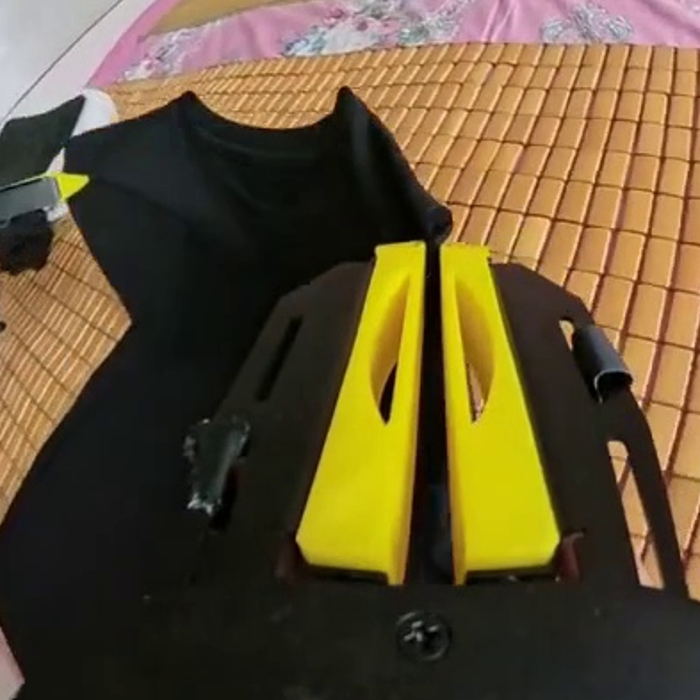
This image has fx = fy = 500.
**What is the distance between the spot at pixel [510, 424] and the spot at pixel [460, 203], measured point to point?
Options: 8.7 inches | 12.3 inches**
12.3 inches

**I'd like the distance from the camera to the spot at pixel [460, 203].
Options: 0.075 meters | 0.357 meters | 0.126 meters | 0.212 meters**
0.357 meters

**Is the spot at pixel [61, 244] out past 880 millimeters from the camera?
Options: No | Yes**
No

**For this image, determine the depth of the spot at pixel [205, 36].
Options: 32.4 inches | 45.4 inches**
32.4 inches

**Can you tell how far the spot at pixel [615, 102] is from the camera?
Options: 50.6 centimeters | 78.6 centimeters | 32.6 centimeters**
32.6 centimeters

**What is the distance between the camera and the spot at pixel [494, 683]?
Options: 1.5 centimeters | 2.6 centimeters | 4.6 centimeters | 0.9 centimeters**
4.6 centimeters

